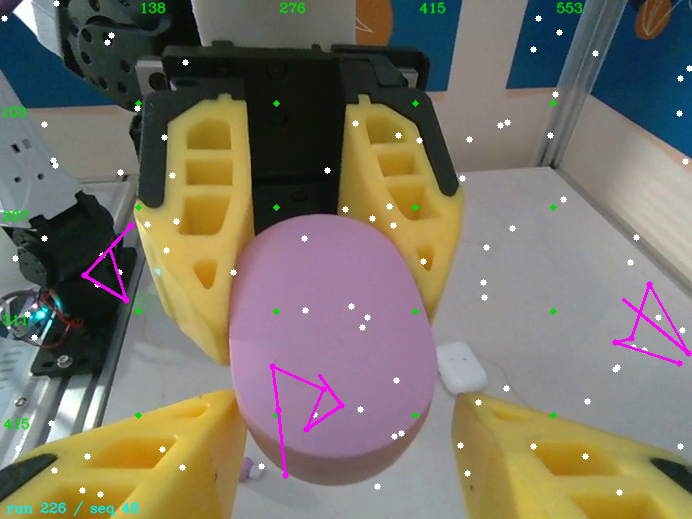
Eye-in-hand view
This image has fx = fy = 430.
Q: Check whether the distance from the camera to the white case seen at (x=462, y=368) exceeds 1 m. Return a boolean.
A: False
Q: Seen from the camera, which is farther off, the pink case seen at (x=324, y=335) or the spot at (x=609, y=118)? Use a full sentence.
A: Between the spot at (x=609, y=118) and the pink case seen at (x=324, y=335), the one that lies farther from the camera is the spot at (x=609, y=118).
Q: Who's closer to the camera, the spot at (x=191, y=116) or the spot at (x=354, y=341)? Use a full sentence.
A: Of the spot at (x=191, y=116) and the spot at (x=354, y=341), nearest the camera position is the spot at (x=354, y=341).
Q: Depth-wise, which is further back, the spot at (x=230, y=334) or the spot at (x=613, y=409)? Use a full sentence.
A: Checking the spot at (x=230, y=334) against the spot at (x=613, y=409), the farther from the camera turns out to be the spot at (x=613, y=409).
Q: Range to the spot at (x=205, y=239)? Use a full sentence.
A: The spot at (x=205, y=239) lies at roughly 0.089 m from the camera.
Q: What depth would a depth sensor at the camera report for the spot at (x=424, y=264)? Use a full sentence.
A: Looking through the camera, the spot at (x=424, y=264) is about 0.099 m away.
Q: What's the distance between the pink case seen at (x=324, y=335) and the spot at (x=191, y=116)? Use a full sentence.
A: The distance of the pink case seen at (x=324, y=335) from the spot at (x=191, y=116) is about 0.065 m.
